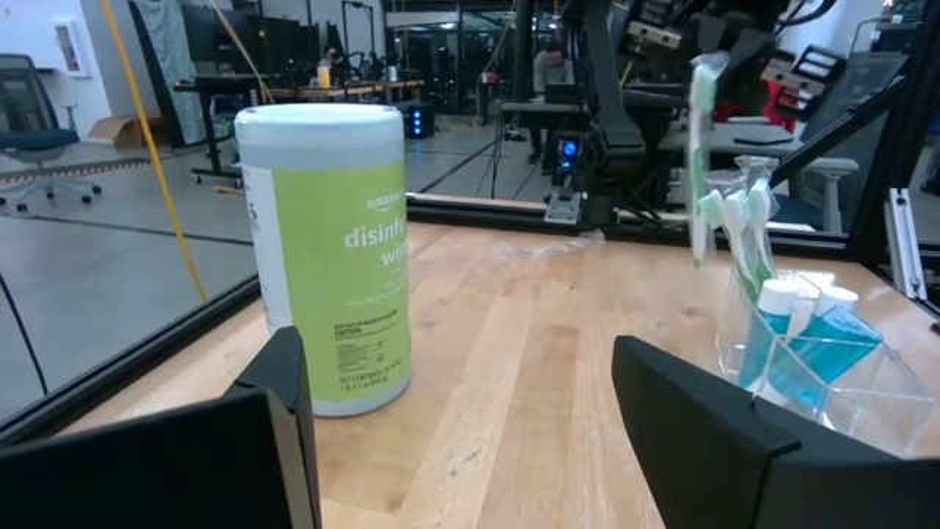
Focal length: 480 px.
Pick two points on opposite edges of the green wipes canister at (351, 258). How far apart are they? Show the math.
Actual span ~ 10.3 cm
Edges: (258, 262), (408, 256)
Apparent span = sqrt((408 - 258)**2 + (262 - 256)**2) = 150 px
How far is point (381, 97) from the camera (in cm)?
514.7
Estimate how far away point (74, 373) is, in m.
1.914
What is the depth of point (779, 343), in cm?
33.4
